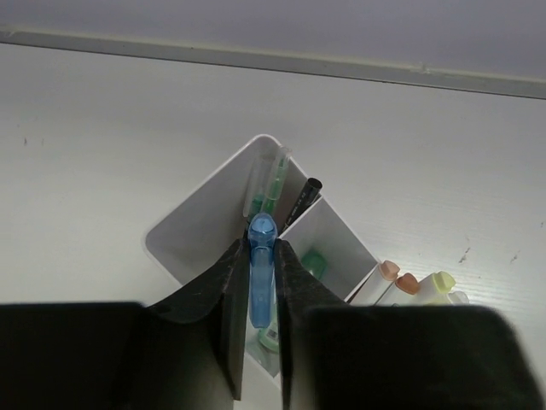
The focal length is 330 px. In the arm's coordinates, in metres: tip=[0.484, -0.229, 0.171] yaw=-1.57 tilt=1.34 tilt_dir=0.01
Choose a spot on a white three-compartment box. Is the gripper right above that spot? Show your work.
White three-compartment box: at (192, 237)
Where the gripper would land: (262, 246)
Error right in the image ≈ -0.044 m
Error up in the image ≈ 0.021 m
Image right, in the arm's axes = (cos(yaw), sin(yaw)) = (cos(-1.57), sin(-1.57)) = (0.001, -1.000)
Image up, in the arm's axes = (-sin(yaw), cos(yaw)) = (1.000, 0.001)
Move = error right × image right + error up × image up = -0.044 × (0.001, -1.000) + 0.021 × (1.000, 0.001) = (0.021, 0.044) m
Target = tip + move = (0.484, -0.229) + (0.021, 0.044) = (0.505, -0.185) m
Length of the move = √(0.021² + 0.044²) = 0.049 m
Lined up (within 0.02 m)? 0.049 ≥ 0.02, so no
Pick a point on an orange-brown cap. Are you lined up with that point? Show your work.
Orange-brown cap: at (406, 282)
Where the gripper would land: (262, 246)
Error right in the image ≈ 0.079 m
Error up in the image ≈ -0.006 m
Image right, in the arm's axes = (cos(yaw), sin(yaw)) = (cos(-1.57), sin(-1.57)) = (0.001, -1.000)
Image up, in the arm's axes = (-sin(yaw), cos(yaw)) = (1.000, 0.001)
Move = error right × image right + error up × image up = 0.079 × (0.001, -1.000) + (-0.006) × (1.000, 0.001) = (-0.006, -0.079) m
Target = tip + move = (0.484, -0.229) + (-0.006, -0.079) = (0.478, -0.308) m
Length of the move = √((-0.006)² + (-0.079)²) = 0.079 m
Lined up (within 0.02 m)? 0.079 ≥ 0.02, so no
